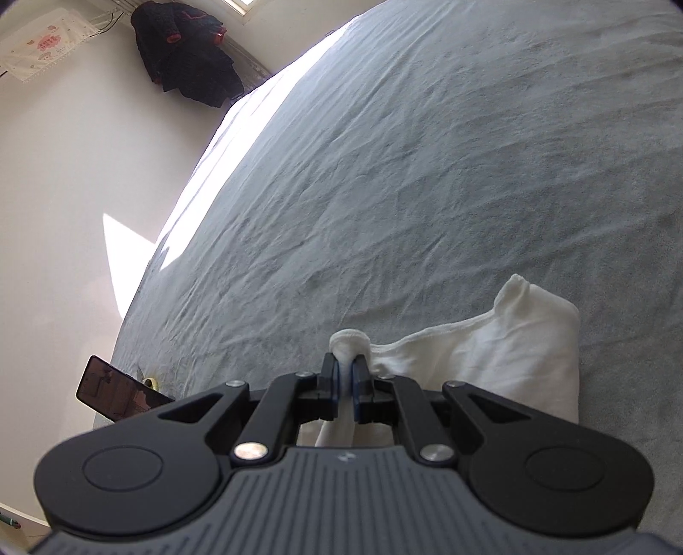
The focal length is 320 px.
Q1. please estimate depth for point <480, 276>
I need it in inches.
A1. 7.9in

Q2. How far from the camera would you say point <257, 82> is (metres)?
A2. 2.084m

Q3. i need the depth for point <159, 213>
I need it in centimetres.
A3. 164.9cm

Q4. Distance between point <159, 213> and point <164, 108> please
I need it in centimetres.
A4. 86.0cm

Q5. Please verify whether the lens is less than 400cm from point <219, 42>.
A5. Yes

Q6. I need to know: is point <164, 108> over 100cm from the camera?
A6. Yes

